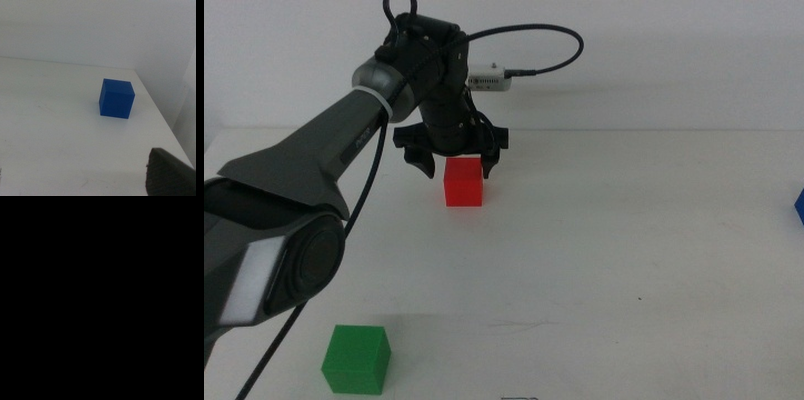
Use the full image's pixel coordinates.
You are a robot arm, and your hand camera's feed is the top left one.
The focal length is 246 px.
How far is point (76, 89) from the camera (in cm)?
53.1
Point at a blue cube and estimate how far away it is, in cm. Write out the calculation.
Location: (116, 98)
Opposite edges: (114, 117), (119, 80)
Size in pixels = sqrt((119 - 114)^2 + (117 - 80)^2) = 37 px
Real size ≈ 7.0 cm
Distance = focal length * real size / size in pixels = 246 * 7.0 / 37 = 46.5 cm
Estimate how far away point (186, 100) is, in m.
0.659
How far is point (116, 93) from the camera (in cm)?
42.5
